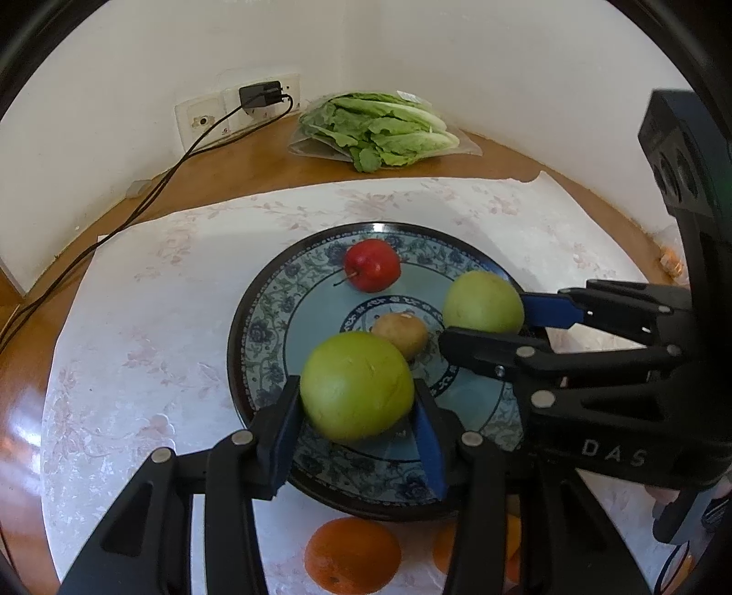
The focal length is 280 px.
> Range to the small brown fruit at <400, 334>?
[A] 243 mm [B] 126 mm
B
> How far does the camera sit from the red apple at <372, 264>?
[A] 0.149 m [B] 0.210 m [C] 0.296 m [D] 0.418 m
A
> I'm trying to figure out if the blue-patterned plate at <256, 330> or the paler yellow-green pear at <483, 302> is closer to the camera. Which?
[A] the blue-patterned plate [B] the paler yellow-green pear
B
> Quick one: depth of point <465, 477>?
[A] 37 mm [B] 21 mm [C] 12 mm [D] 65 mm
D
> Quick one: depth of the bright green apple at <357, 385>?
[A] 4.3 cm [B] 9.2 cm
B
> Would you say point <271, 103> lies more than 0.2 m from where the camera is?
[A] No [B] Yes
B
